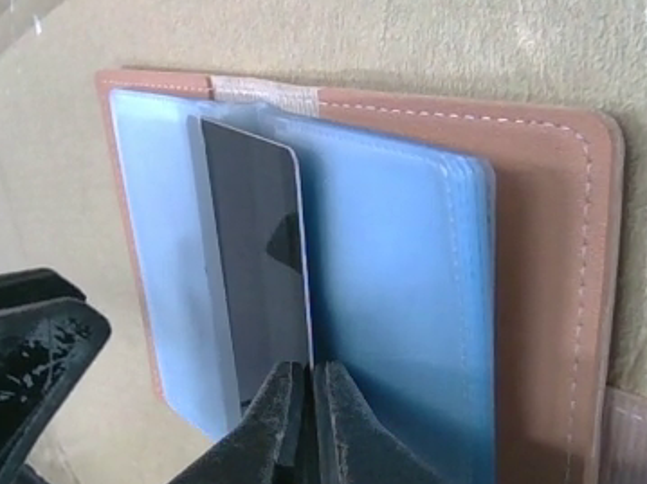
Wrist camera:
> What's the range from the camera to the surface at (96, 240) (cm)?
Roughly 27.1 cm from the viewpoint.
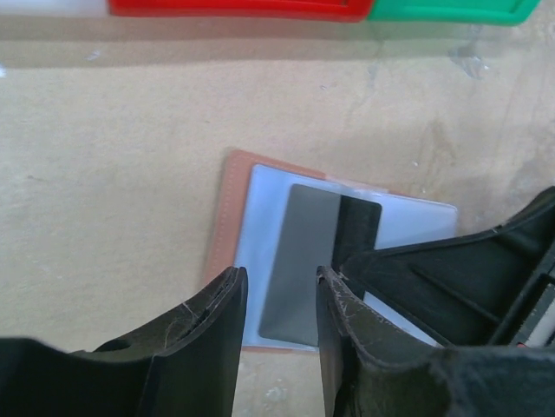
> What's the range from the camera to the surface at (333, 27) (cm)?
Roughly 21.5 cm from the viewpoint.
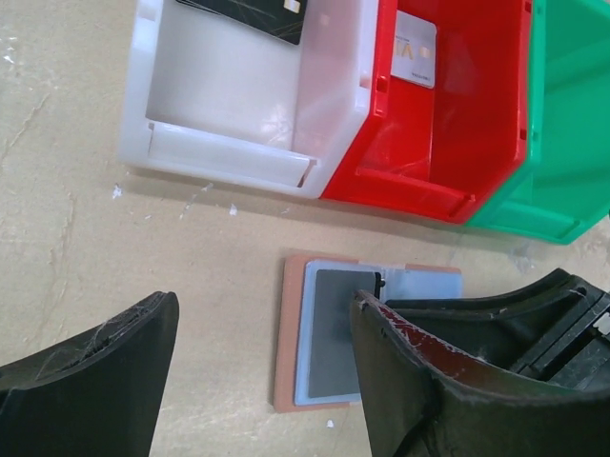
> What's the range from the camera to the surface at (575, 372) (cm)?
Roughly 21.0 cm from the viewpoint.
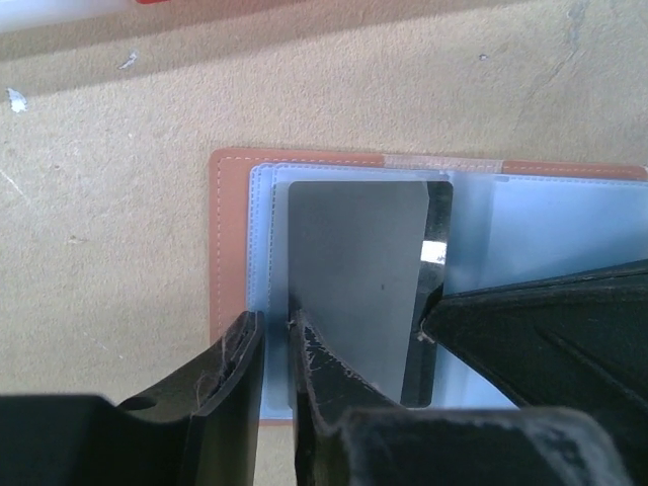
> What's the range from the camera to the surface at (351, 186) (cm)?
Roughly 14.8 cm from the viewpoint.
